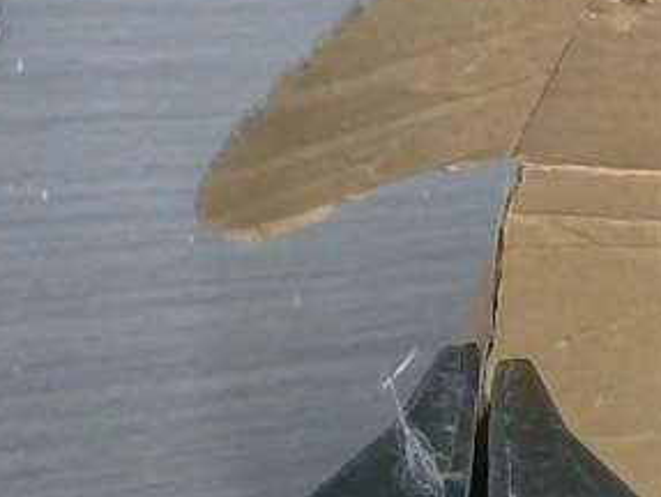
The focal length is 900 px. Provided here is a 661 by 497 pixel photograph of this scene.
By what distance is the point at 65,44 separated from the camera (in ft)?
1.532

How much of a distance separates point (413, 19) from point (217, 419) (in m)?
0.301

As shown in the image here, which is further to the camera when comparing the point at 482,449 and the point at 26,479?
the point at 26,479

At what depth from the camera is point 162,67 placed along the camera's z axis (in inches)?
18.42

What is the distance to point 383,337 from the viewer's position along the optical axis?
1.353 ft

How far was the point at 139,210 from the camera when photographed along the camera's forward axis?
429 mm

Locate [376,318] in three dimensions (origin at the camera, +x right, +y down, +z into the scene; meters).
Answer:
(0.022, 0.032, 0.416)

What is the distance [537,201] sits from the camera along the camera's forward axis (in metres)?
0.148

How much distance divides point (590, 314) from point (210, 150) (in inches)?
11.88

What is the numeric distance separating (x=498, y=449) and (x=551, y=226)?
64 mm

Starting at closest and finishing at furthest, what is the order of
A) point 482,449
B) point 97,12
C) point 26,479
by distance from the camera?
point 482,449, point 26,479, point 97,12

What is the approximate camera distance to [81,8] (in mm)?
478

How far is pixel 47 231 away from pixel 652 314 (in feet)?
1.008

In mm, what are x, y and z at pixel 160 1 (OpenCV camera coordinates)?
(-85, -127, 487)

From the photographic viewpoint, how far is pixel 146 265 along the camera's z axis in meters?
0.416

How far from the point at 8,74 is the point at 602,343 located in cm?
35.6

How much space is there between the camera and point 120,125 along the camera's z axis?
449mm

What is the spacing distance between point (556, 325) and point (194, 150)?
11.78 inches

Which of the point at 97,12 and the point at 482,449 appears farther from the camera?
the point at 97,12

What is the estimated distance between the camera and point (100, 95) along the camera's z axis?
0.455m

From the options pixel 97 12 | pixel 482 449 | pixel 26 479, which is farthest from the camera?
pixel 97 12

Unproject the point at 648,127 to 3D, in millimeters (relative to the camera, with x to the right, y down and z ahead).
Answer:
(50, -19, 138)
